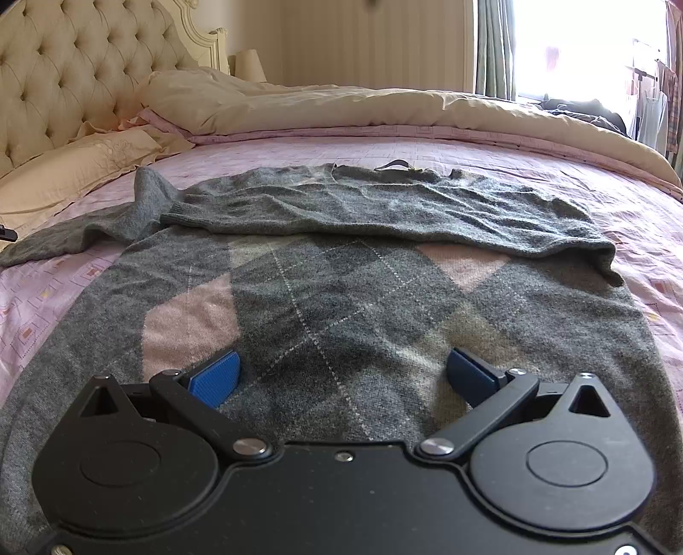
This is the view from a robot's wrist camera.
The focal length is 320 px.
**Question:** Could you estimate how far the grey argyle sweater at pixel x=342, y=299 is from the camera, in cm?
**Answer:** Approximately 16.8 cm.

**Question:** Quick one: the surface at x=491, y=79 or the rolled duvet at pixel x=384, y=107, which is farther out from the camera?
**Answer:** That's the surface at x=491, y=79.

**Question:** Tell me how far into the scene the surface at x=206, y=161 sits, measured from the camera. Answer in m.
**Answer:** Roughly 0.527 m from the viewpoint.

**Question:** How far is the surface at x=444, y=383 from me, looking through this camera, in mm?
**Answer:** 122 mm.

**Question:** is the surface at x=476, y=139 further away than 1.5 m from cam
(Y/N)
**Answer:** N.

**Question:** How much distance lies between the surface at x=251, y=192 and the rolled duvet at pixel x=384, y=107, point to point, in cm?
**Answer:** Just about 49.6 cm.

